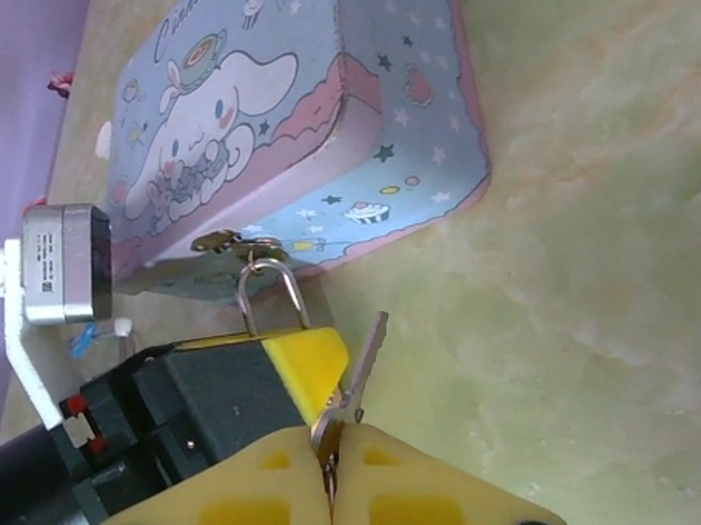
**i need the depth for the surface at (416, 374)
Measure in cm.**
approx. 23 centimetres

**Is the surface at (359, 491) more remote from the camera than the surface at (421, 134)? Reply YES or NO.**
NO

**Compare the depth of the surface at (415, 478) and the surface at (532, 419). Which is farther?**
the surface at (532, 419)

**How much deeper does the surface at (202, 419) sit in the image than the surface at (661, 174) (cm)?**
approx. 3 centimetres

**Based on this photo, what's the distance between the surface at (421, 134) and the surface at (359, 491) (cm)?**
approx. 14 centimetres

